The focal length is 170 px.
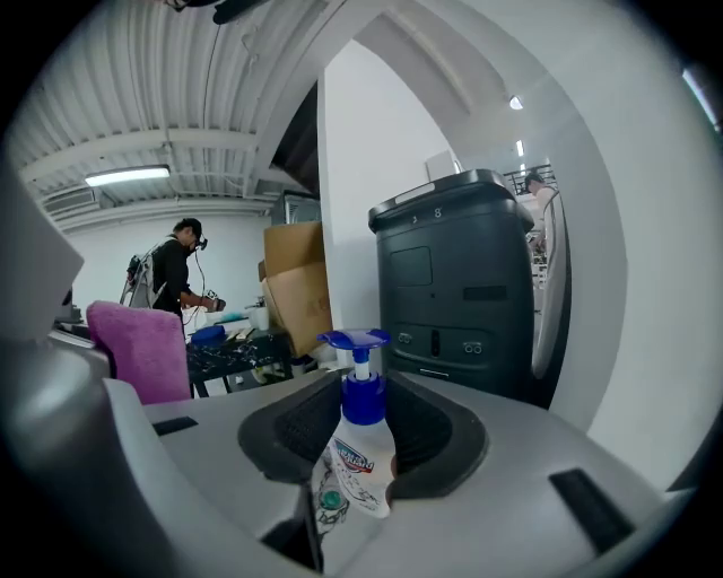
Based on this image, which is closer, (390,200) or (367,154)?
(390,200)

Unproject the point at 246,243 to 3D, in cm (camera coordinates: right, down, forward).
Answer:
(-211.9, -85.0, 273.9)

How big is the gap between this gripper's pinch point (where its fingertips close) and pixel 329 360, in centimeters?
108.5

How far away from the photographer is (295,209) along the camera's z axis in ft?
4.898

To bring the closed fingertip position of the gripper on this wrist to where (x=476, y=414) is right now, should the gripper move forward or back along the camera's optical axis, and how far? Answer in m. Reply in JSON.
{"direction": "back", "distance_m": 0.053}

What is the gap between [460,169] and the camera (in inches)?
53.72

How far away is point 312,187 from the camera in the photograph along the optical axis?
2.192m

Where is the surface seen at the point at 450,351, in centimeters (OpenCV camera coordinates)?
(26.9, 19.1, 47.5)

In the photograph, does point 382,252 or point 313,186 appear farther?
point 313,186

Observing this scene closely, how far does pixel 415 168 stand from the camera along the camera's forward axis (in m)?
1.274

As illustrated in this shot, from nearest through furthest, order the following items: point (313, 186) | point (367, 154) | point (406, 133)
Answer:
1. point (367, 154)
2. point (406, 133)
3. point (313, 186)

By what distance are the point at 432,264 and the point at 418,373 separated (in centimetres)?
37.7

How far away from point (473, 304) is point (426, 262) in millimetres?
187

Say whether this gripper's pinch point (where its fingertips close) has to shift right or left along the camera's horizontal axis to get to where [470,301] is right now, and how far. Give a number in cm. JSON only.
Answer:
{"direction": "right", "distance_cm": 30.8}

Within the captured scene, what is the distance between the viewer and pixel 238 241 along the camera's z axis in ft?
8.664

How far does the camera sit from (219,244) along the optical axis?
7.945 ft

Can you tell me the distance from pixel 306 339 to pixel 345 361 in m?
0.247

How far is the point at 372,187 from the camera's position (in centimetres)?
92.0

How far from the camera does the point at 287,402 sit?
0.219 ft

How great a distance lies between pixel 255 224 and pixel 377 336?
3641 mm

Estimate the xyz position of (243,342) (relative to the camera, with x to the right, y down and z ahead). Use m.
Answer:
(-0.539, 0.241, 0.668)

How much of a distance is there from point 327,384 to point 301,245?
2.719ft

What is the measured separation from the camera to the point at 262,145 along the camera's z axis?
1.399m

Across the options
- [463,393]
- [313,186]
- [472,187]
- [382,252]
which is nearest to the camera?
[463,393]

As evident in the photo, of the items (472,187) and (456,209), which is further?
(456,209)

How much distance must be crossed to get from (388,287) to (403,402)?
0.561 metres

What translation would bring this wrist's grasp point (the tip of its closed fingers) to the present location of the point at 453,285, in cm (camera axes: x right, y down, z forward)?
(26.9, -6.6, 35.1)
